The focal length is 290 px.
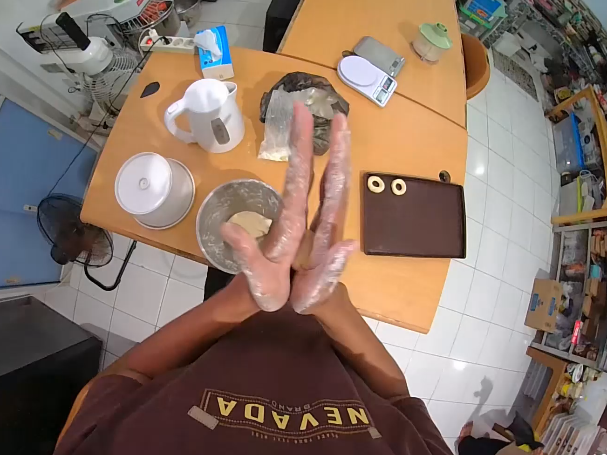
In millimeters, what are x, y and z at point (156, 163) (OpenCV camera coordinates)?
(-353, -166, 626)

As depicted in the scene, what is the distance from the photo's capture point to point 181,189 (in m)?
0.70

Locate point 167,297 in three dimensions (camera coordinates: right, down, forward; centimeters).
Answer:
(-71.5, 36.6, 136.7)

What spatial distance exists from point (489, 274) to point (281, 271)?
6.342 feet

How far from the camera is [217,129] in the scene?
2.153 feet

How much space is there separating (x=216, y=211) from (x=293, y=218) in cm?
55.7

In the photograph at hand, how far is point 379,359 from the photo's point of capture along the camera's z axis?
0.36 metres

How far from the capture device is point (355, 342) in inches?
12.76

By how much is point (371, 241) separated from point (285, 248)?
0.61 meters

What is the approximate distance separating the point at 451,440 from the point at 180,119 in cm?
250.8

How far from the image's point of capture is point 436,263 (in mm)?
812

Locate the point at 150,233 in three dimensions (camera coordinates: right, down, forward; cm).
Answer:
(-43.5, 1.1, 73.6)

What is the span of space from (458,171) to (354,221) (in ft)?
1.47

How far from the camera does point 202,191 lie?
30.75 inches

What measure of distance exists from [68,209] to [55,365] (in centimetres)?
130.5

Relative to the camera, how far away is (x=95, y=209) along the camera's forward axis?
2.389ft

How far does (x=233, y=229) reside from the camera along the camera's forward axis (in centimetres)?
18.0

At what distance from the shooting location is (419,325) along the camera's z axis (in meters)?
0.81
